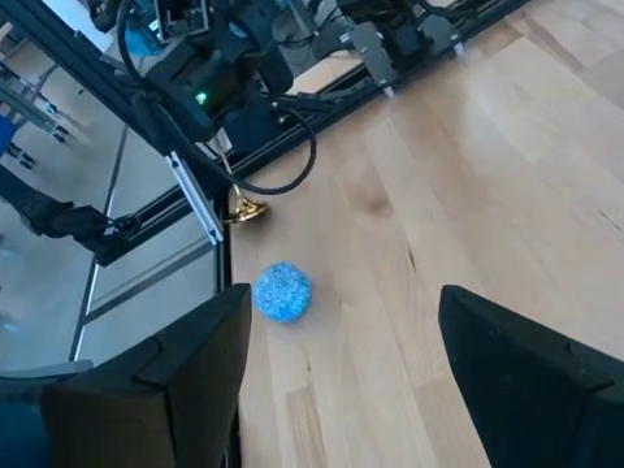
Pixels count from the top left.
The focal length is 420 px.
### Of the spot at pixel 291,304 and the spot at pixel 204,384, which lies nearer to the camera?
The spot at pixel 204,384

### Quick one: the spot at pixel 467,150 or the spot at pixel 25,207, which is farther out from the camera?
The spot at pixel 25,207

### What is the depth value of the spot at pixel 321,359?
Approx. 43.0 cm

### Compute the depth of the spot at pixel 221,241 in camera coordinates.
Approx. 62.8 cm

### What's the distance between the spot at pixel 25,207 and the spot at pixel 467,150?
Approx. 65.2 cm

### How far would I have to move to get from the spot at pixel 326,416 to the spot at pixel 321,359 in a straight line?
Approx. 5.7 cm

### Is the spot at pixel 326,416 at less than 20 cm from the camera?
Nope

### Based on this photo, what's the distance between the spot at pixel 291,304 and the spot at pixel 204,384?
Approx. 38.4 cm

